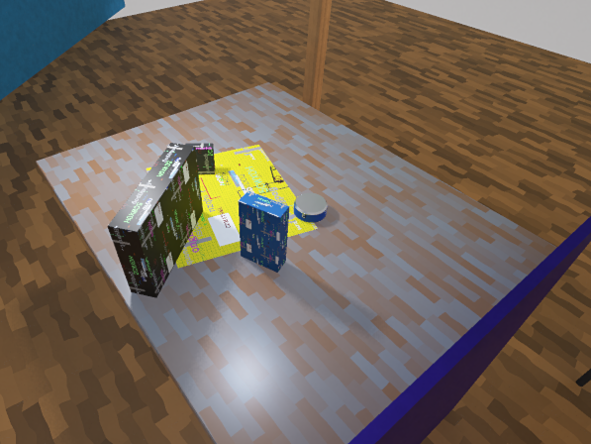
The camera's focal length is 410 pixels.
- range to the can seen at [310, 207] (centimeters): 102.7
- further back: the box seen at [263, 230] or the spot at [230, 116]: spot at [230, 116]
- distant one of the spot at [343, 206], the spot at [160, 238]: spot at [343, 206]
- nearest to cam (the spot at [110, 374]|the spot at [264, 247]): spot at [264, 247]
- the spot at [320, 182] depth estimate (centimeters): 116.0
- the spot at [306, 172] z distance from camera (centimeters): 119.1
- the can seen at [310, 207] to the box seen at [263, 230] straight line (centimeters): 21.7
